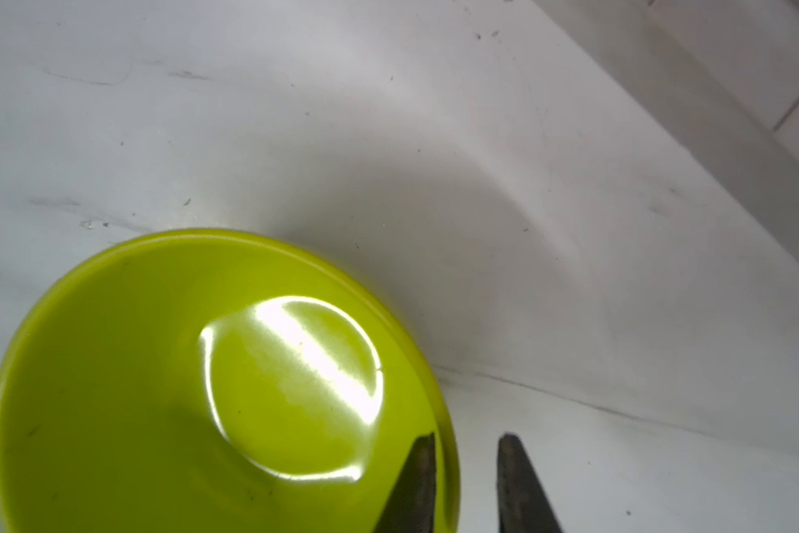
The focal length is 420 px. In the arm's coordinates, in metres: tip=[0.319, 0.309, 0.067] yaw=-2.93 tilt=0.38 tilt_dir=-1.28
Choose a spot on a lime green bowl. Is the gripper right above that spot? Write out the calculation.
Lime green bowl: at (203, 418)
Where the gripper would land: (457, 459)
Offset right in the image ~ -0.087 m
Offset up in the image ~ -0.015 m (measured in the arm's xy plane; from this camera angle, the point appears above the landing spot)
Image right, in the arm's axes = (cos(yaw), sin(yaw)) = (cos(-2.93), sin(-2.93)) = (-0.978, -0.210)
Image up, in the arm's axes = (-sin(yaw), cos(yaw)) = (0.210, -0.978)
Move = offset right * image right + offset up * image up = -0.087 * (-0.978, -0.210) + (-0.015) * (0.210, -0.978) = (0.082, 0.033) m
Goal = tip + move = (0.319, 0.309) + (0.082, 0.033) = (0.401, 0.342) m
Length of the move = sqrt(0.082**2 + 0.033**2) = 0.088 m
Lined up (within 0.02 m)? 0.088 >= 0.02, so no
